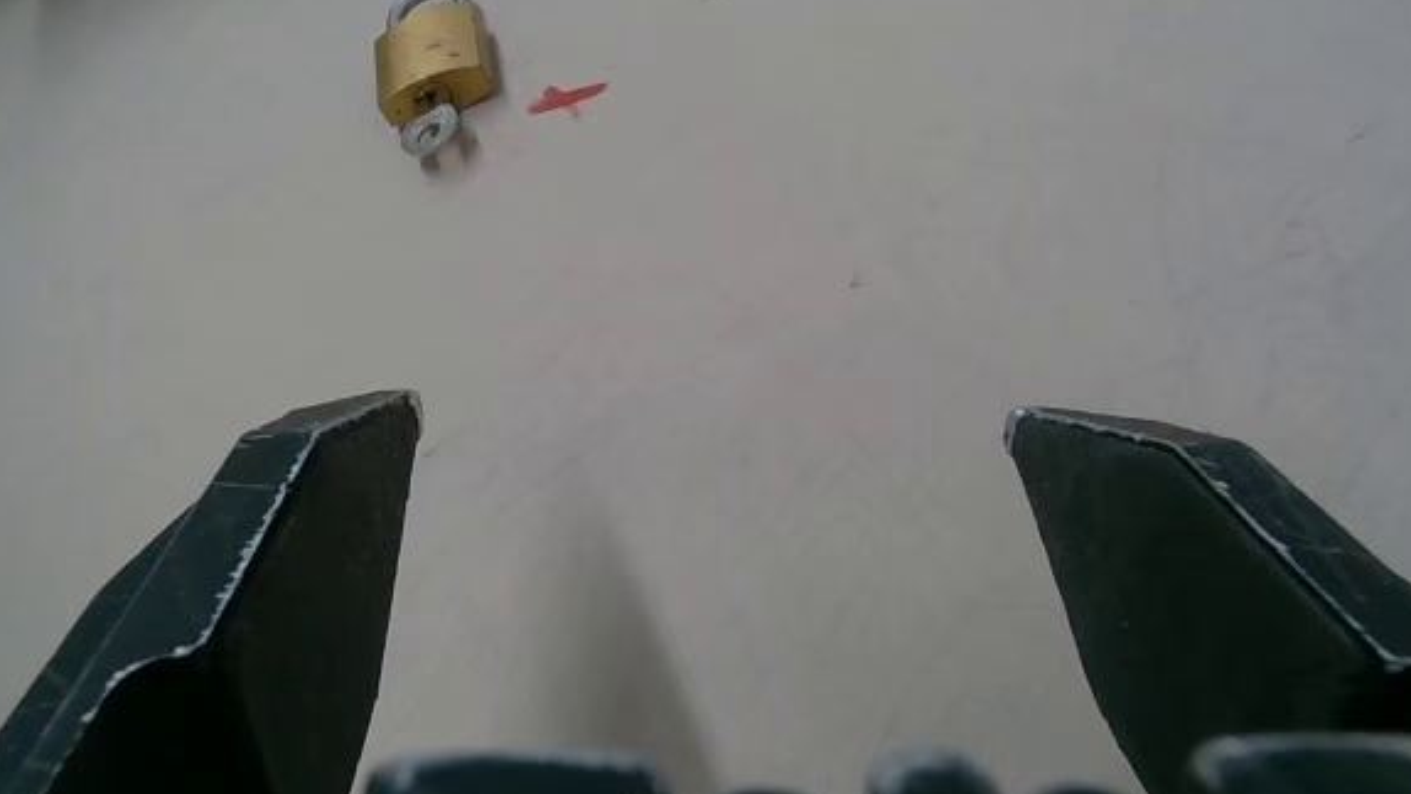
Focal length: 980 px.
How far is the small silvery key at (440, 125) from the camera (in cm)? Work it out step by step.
Actual size ≈ 1.4 cm
Edges: (406, 149), (460, 113)
Apparent size = √((460 − 406)² + (149 − 113)²) = 65 px
Distance = focal length × actual size / apparent size = 980 × 1.4 / 65 = 21.1 cm
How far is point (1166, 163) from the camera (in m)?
0.16
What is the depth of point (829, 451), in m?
0.15
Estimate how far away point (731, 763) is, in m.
0.13
